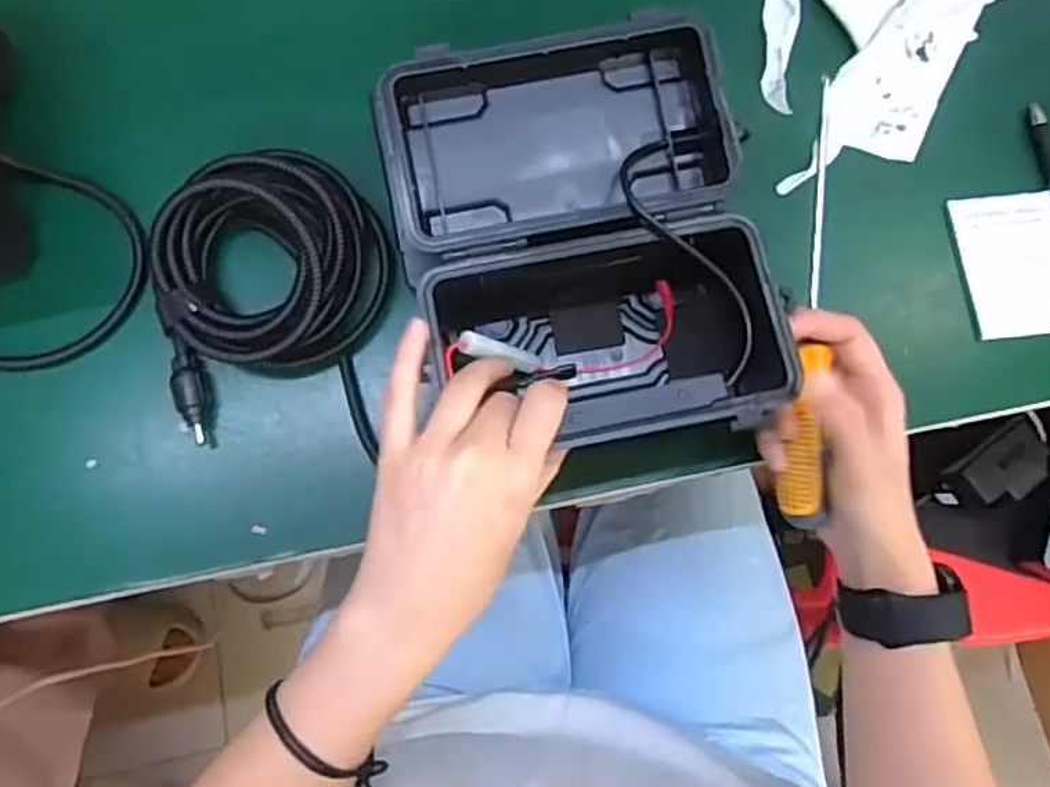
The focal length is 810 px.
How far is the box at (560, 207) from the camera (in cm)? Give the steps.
Edge pixels: (535, 41), (629, 440)
Real span ~ 22.2 cm
Apparent span = sqrt((629 - 535)**2 + (440 - 41)**2) = 410 px
Distance = focal length * real span / apparent span = 810 * 22.2 / 410 = 43.9 cm
